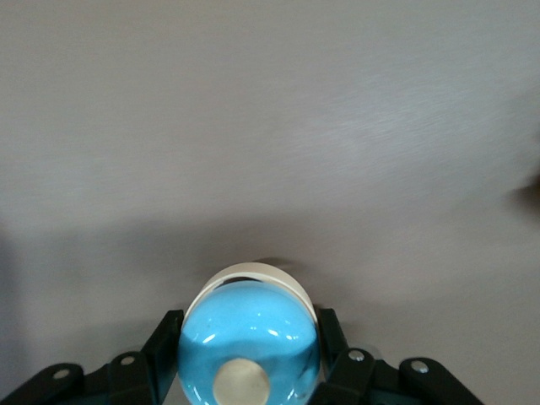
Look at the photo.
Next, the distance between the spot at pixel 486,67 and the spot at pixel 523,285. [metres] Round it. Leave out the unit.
0.10
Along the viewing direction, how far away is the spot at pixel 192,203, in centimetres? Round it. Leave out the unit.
16
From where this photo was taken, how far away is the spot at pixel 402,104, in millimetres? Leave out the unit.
153
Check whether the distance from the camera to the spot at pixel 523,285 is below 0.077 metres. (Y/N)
N.
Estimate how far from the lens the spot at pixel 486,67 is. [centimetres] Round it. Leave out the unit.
15
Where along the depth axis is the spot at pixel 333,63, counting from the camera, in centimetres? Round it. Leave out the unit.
15
